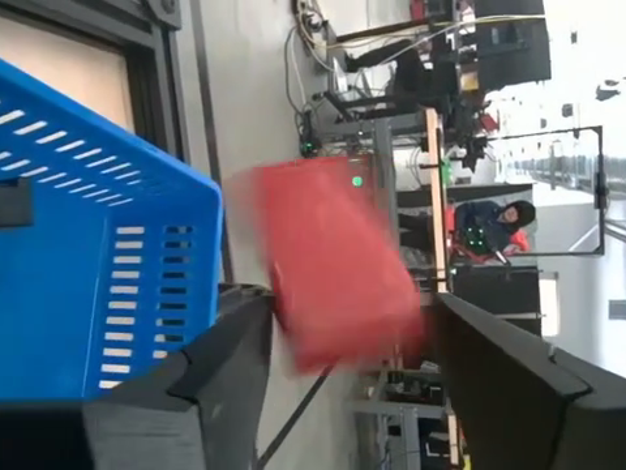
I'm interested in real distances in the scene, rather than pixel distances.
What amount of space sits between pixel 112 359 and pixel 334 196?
5.41 inches

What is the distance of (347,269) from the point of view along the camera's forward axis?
0.359ft

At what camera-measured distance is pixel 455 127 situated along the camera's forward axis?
295.6cm

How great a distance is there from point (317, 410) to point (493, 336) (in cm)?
294.9

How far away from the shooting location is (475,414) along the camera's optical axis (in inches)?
3.19

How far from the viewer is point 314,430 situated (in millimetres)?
2718

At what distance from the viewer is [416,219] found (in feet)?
9.471

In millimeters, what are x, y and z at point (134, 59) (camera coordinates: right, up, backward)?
(-91, 90, -217)

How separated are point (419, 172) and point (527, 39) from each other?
1.060m

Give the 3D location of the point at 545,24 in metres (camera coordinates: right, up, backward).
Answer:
(1.440, 1.303, -2.581)

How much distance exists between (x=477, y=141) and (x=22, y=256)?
126.62 inches

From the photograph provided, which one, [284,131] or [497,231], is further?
[497,231]

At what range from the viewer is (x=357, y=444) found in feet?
11.710

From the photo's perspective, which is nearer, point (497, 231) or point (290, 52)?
point (290, 52)

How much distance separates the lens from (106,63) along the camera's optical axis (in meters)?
0.209

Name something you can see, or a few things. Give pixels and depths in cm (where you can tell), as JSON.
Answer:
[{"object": "red block", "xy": [335, 266], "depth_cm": 11.0}, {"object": "blue tray", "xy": [16, 235]}]

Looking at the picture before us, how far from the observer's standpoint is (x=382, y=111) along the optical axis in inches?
118.08

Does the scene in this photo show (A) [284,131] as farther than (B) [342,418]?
No
